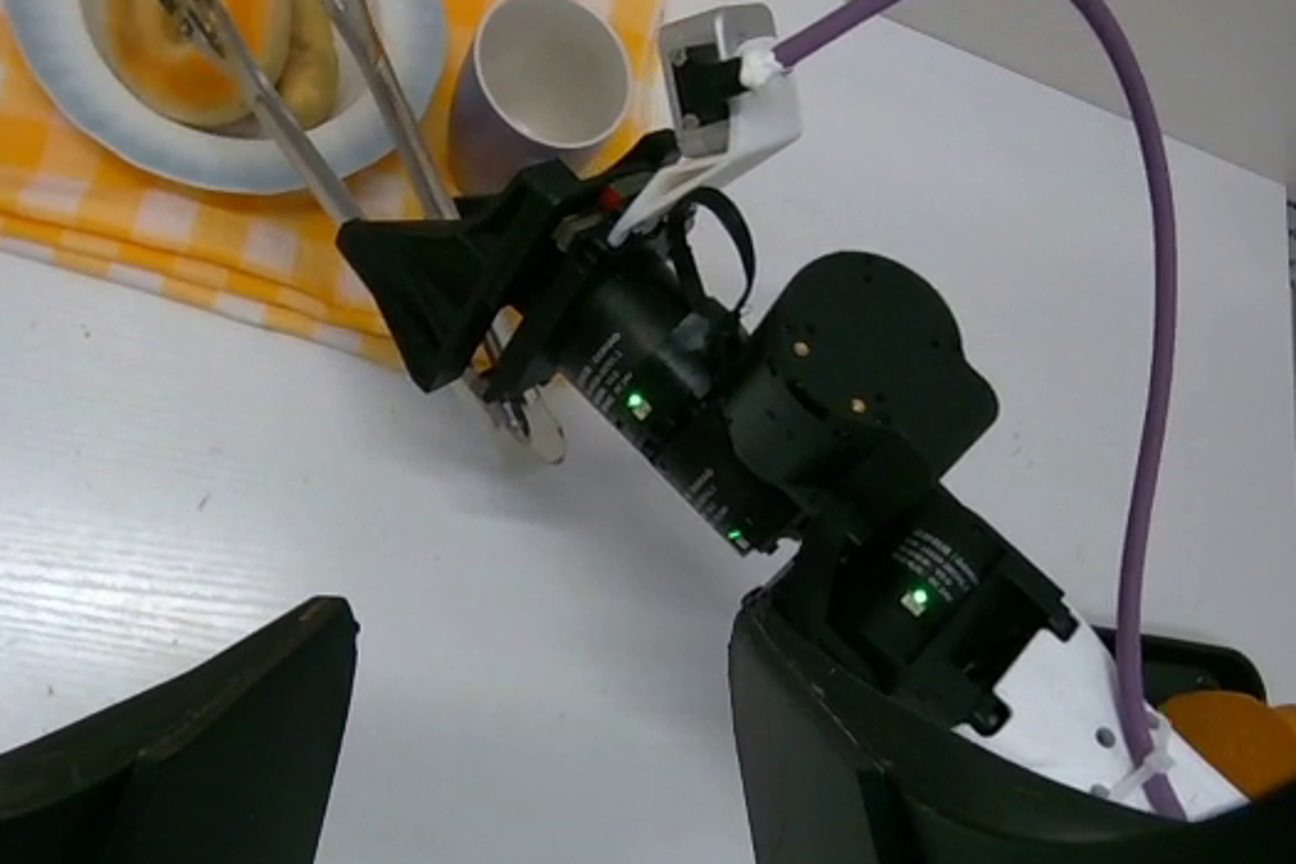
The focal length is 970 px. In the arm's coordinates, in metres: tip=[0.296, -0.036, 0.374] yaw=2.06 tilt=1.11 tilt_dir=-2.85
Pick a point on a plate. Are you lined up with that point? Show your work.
Plate: pixel (82, 65)
Going straight down, the gripper lands at: (296, 677)
Gap right in the image ≈ -0.119 m
Gap up in the image ≈ 0.282 m
Image right, in the arm's axes = (cos(yaw), sin(yaw)) = (cos(2.06), sin(2.06)) = (-0.470, 0.883)
Image up, in the arm's axes = (-sin(yaw), cos(yaw)) = (-0.883, -0.470)
Move = gap right × image right + gap up × image up = -0.119 × (-0.470, 0.883) + 0.282 × (-0.883, -0.470) = (-0.193, -0.238) m
Goal = tip + move = (0.296, -0.036) + (-0.193, -0.238) = (0.103, -0.274) m
Distance to move = √((-0.193)² + (-0.238)²) = 0.306 m
Lined up (within 0.02 m)? 0.306 ≥ 0.02, so no
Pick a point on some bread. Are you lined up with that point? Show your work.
Bread: pixel (304, 67)
Going straight down, the gripper lands at: (296, 677)
Gap right in the image ≈ -0.019 m
Gap up in the image ≈ 0.302 m
Image right, in the arm's axes = (cos(yaw), sin(yaw)) = (cos(2.06), sin(2.06)) = (-0.470, 0.883)
Image up, in the arm's axes = (-sin(yaw), cos(yaw)) = (-0.883, -0.470)
Move = gap right × image right + gap up × image up = -0.019 × (-0.470, 0.883) + 0.302 × (-0.883, -0.470) = (-0.258, -0.159) m
Goal = tip + move = (0.296, -0.036) + (-0.258, -0.159) = (0.038, -0.195) m
Distance to move = √((-0.258)² + (-0.159)²) = 0.303 m
Lined up (within 0.02 m)? 0.303 ≥ 0.02, so no
